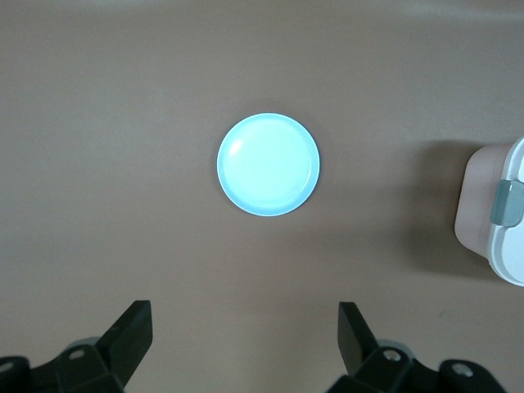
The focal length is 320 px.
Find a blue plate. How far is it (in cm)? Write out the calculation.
Position in the image: (268, 163)
Edge pixels: (217, 164), (319, 164)
Apparent size = 319 − 217 = 102 px
Actual size ≈ 18.6 cm
Distance from the camera = focal length × actual size / apparent size = 320 × 18.6 / 102 = 58.4 cm
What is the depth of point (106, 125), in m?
0.582
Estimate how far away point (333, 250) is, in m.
0.612
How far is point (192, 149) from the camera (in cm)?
58.8
